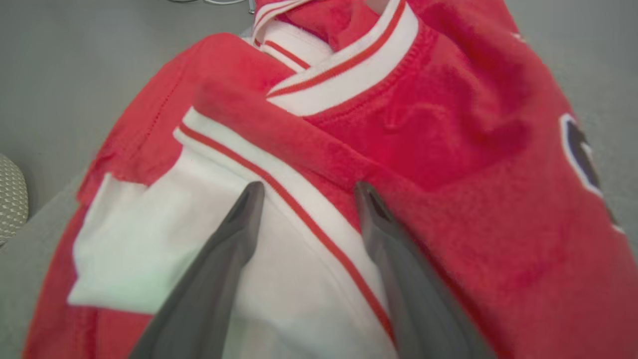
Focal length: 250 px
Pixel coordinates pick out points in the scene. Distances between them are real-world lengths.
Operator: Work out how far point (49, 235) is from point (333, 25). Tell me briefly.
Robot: Roughly 0.188 m.
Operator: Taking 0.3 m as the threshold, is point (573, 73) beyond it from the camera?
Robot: no
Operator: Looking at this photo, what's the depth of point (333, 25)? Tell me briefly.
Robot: It's roughly 0.139 m from the lens.
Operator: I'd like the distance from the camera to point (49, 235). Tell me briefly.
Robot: Roughly 0.116 m from the viewpoint.
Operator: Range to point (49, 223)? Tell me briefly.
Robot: 0.117 m.
